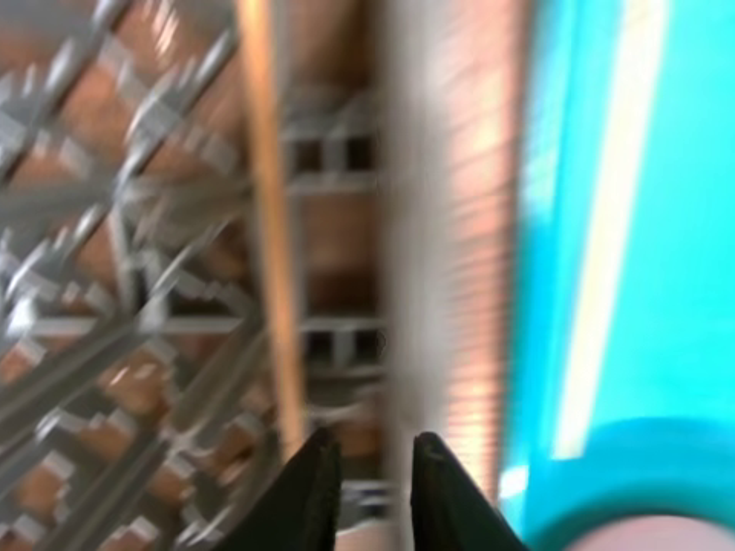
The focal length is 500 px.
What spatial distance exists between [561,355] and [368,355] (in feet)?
0.259

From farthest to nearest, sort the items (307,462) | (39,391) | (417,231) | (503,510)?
(503,510) → (417,231) → (39,391) → (307,462)

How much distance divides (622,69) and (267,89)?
0.407 ft

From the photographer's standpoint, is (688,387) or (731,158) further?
(688,387)

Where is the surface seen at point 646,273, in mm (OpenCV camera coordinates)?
(109, -1, 191)

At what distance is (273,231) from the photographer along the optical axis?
186 mm

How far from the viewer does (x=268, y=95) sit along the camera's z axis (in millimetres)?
171

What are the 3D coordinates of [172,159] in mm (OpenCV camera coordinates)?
(-71, -42, 182)

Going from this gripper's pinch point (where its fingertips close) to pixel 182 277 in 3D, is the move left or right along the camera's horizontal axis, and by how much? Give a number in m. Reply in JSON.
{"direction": "left", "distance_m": 0.071}

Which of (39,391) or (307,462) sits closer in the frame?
(307,462)

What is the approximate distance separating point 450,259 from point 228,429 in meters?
0.115

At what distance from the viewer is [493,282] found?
196mm

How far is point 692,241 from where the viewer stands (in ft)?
0.611

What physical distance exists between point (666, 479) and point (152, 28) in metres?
0.273

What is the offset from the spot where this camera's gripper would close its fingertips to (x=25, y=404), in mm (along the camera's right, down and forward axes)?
(-94, 1, 41)

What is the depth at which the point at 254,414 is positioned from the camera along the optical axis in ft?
0.670

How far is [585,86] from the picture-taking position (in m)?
0.174

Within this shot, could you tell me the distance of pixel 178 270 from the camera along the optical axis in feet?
0.625

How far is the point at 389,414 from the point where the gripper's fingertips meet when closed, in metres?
0.107

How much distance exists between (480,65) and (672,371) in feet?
0.475

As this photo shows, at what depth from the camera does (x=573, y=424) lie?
20.9 cm

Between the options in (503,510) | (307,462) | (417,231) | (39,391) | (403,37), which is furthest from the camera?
(503,510)

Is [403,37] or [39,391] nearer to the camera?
[39,391]

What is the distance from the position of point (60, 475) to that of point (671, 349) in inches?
10.36

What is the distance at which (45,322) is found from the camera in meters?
0.199

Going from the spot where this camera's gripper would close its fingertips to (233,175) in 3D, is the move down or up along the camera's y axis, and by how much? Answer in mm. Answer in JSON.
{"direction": "up", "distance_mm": 70}

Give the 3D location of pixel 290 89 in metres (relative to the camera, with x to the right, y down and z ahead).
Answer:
(-0.026, -0.064, 0.171)
